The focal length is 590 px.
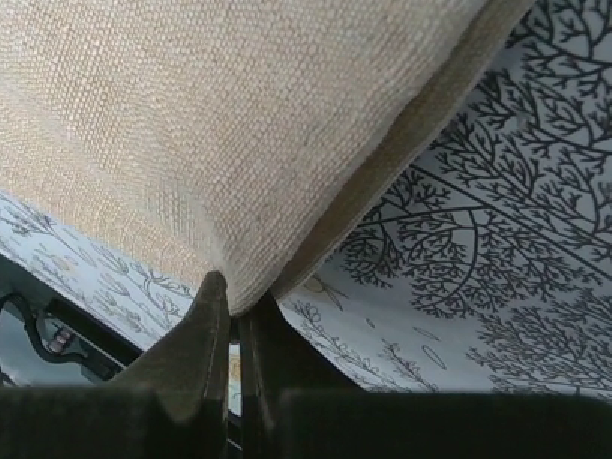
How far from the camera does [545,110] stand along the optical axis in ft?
0.254

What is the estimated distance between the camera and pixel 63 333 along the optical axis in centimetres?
31.2

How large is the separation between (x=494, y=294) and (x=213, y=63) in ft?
0.214

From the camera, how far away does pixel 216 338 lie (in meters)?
0.097

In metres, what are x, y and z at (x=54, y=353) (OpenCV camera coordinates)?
(-0.142, 0.070, 0.322)

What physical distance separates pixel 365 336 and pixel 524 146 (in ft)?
0.259

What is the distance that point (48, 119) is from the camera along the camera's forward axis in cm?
12.3

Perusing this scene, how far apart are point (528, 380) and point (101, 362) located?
26.5 centimetres

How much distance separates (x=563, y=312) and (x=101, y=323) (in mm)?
242

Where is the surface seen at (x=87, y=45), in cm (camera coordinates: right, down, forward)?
(-3.9, -3.3, 10.0)

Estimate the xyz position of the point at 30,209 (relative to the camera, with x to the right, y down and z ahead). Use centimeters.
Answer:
(-9.8, -0.7, 20.2)

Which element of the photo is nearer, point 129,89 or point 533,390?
point 129,89

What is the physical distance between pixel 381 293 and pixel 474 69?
65 mm

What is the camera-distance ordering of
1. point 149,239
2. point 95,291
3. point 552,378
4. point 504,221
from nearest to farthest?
1. point 504,221
2. point 552,378
3. point 149,239
4. point 95,291

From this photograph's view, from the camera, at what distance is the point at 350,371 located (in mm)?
173

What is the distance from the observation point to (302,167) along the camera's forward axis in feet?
0.322

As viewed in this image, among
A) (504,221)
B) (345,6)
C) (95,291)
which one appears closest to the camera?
(345,6)

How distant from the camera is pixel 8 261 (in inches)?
11.12

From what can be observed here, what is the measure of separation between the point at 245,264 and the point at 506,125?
0.058 metres

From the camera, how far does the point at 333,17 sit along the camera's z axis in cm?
7.6

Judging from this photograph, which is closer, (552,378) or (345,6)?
(345,6)

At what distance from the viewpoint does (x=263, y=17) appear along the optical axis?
0.265ft

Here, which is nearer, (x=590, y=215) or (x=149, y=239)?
(x=590, y=215)
